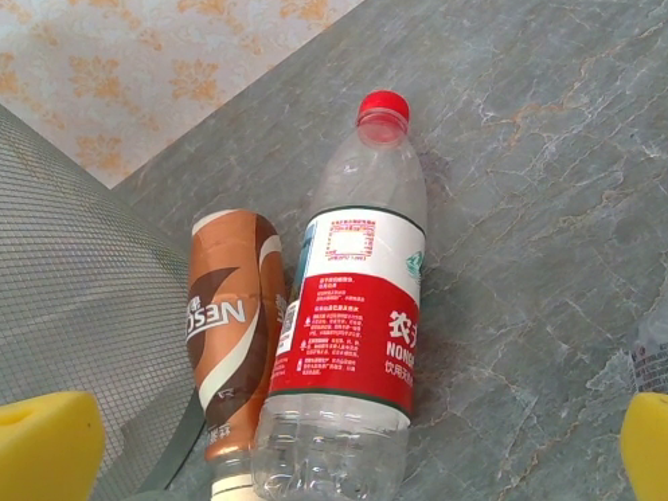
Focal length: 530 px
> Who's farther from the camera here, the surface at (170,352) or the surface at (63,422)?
The surface at (170,352)
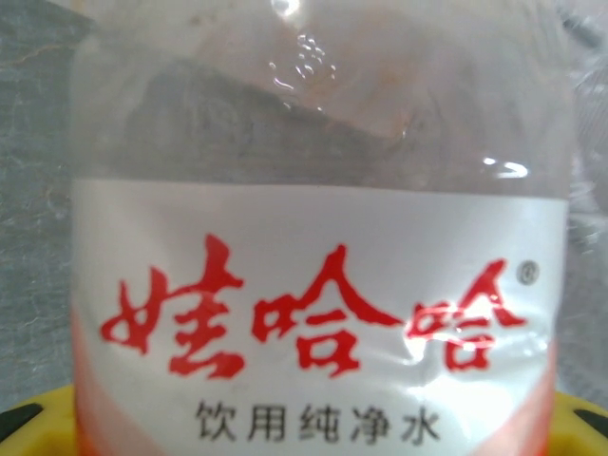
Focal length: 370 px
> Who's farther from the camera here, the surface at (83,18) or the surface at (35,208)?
The surface at (83,18)
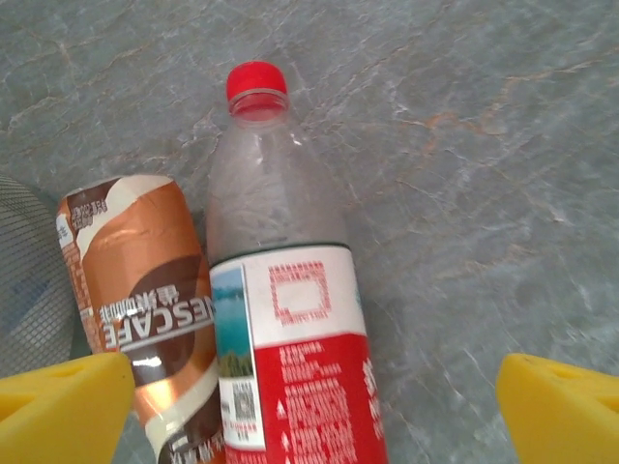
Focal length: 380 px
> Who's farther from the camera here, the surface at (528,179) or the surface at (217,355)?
The surface at (528,179)
